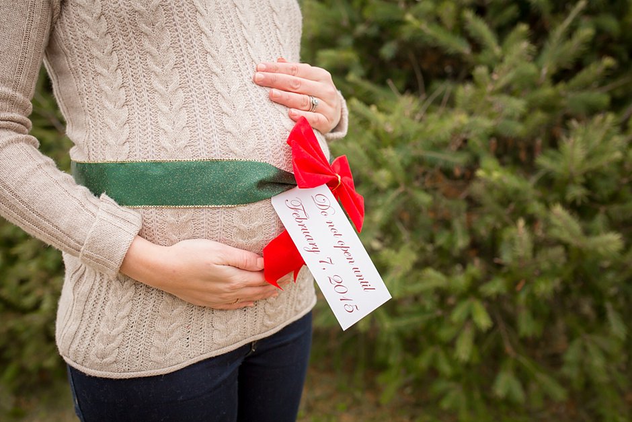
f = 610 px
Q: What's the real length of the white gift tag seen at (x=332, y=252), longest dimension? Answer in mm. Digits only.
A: 182
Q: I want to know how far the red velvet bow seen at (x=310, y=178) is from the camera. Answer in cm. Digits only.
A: 75.0
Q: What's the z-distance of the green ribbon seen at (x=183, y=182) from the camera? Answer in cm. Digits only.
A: 72.5
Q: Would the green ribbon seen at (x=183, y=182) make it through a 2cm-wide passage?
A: nope
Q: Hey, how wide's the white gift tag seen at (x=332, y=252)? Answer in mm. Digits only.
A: 73
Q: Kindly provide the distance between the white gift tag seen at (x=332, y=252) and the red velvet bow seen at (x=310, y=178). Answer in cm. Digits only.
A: 9.6
